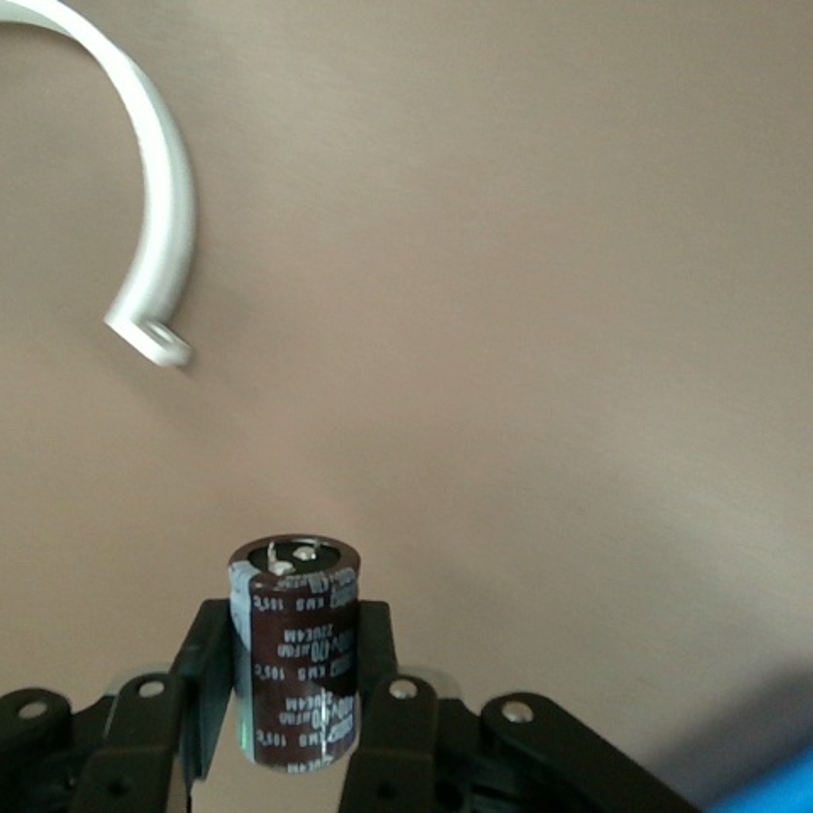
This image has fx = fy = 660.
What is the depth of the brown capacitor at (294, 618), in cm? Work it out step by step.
Physical span ≈ 5.3 cm
Endpoints: (294, 536), (294, 771)
Apparent span = 771 - 536 = 235 px
Distance = focal length * physical span / apparent span = 660 * 5.3 / 235 = 14.9 cm
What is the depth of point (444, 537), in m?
0.29
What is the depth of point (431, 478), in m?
0.28
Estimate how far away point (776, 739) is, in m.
0.29
